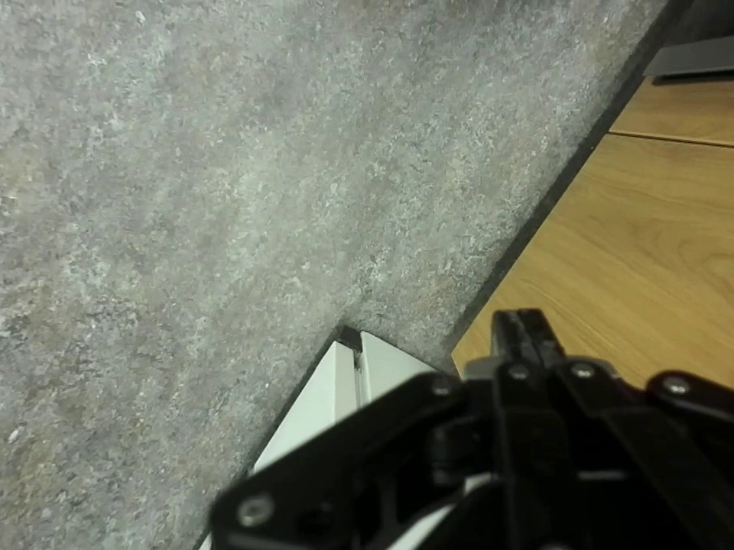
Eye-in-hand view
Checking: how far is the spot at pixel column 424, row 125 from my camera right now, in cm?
98.1 centimeters

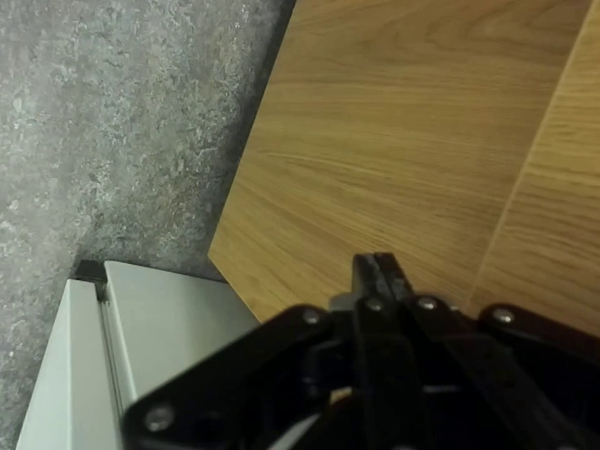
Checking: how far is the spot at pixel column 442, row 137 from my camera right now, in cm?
36.0 centimeters

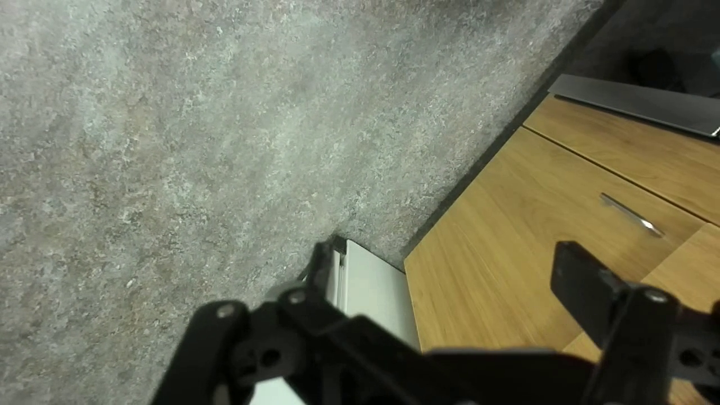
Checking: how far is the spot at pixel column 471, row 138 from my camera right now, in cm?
110.7 centimeters

